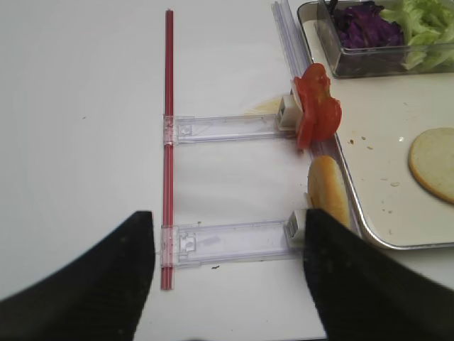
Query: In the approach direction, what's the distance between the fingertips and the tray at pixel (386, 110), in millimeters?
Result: 312 mm
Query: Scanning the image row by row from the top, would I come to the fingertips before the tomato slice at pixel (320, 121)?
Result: nope
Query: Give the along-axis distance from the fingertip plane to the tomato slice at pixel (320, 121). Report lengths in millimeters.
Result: 242 mm
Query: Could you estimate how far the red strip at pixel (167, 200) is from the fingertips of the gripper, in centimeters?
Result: 24.5 cm
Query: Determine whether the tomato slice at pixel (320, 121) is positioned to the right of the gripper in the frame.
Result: yep
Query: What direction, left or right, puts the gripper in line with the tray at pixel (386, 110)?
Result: right
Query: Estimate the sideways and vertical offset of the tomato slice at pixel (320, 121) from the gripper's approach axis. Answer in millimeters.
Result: 97 mm right / 29 mm down
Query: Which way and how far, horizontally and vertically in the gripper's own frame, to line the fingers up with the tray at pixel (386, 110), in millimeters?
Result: 196 mm right / 36 mm down
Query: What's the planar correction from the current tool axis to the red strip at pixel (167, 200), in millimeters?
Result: 61 mm left / 105 mm down
